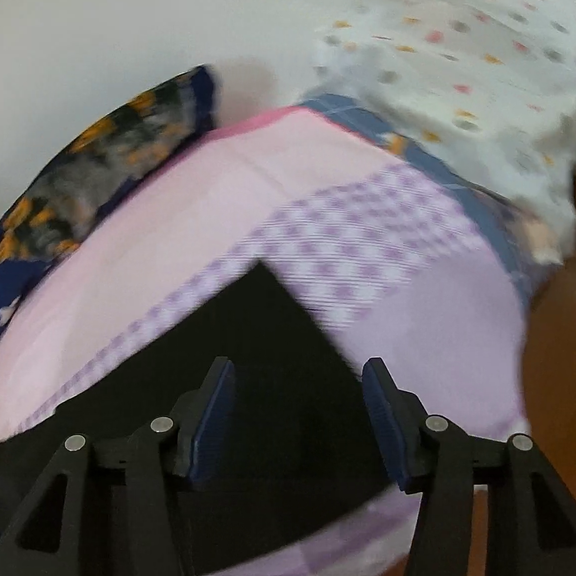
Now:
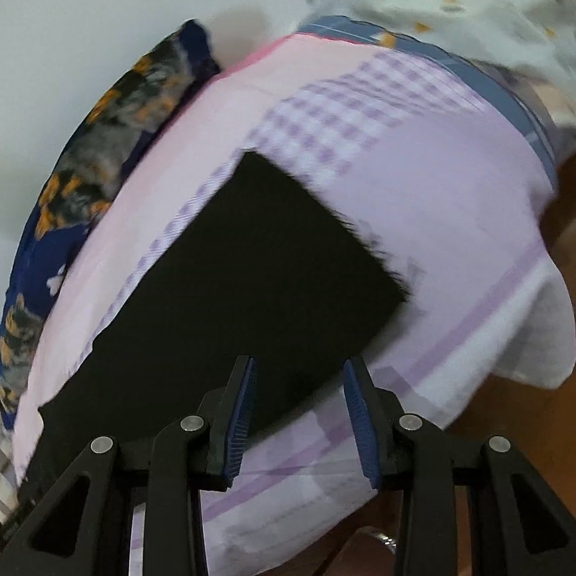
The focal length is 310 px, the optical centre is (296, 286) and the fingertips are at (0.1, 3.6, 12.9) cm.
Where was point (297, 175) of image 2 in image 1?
[309, 305]
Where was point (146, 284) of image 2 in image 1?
[125, 371]
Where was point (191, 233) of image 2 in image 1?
[183, 333]
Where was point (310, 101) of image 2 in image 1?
[326, 216]
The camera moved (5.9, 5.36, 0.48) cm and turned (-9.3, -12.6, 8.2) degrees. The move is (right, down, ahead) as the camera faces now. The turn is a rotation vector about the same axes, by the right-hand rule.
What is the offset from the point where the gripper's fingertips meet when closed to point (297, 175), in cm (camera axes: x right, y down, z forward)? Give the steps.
Match in image 1: (309, 305)
Lens distortion: small
Without the rotation = (309, 305) rotated by (9.3, 12.6, -8.2) degrees = (378, 247)
Shift in x = 378 - 297 = 81 px
Pixels from centre = 378 - 296 = 82 px
Depth = (focal length × move right - pixels from centre × move ahead) / shift = (310 × 5.9 - 82 × 0.48) / 81 = (1829 - 39.36) / 81 = 1789.64 / 81 = 22.1 cm
Right of the camera ≈ 0.0 cm
Down from the camera ≈ -8.3 cm
From the fingertips = (right, down, depth) - fingertips = (0.0, -8.3, 22.1) - (0.1, 3.6, 12.9) = (-0.1, -11.9, 9.2) cm
Is that point where the fingertips would close? no
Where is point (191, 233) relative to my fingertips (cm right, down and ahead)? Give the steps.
Match in image 1: (183, 333)
Lens distortion: small
Without the rotation = (183, 333) rotated by (9.3, 12.6, -8.2) degrees = (260, 291)
Shift in x = 260 - 191 = 69 px
Pixels from centre = 260 - 296 = -36 px
Depth = (focal length × move right - pixels from centre × move ahead) / shift = (310 × 5.9 - (-36) × 0.48) / 69 = (1829 - (-17.28)) / 69 = 1846.28 / 69 = 26.8 cm
Right of the camera ≈ -9.7 cm
Down from the camera ≈ -4.8 cm
From the fingertips = (right, down, depth) - fingertips = (-9.7, -4.8, 26.8) - (0.1, 3.6, 12.9) = (-9.8, -8.4, 13.9) cm
Is that point where the fingertips would close? no
